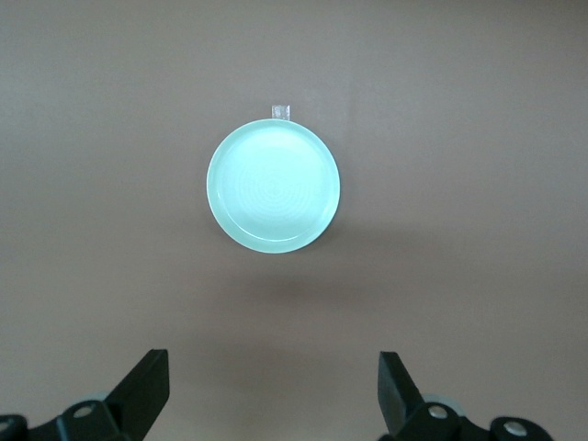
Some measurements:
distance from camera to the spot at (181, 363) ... 574 mm
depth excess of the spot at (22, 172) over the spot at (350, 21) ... 72 mm
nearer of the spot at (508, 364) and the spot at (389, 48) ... the spot at (389, 48)
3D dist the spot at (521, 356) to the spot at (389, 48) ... 486 mm
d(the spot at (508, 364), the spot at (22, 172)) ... 789 mm
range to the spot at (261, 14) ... 465 mm
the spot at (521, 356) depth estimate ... 530 mm
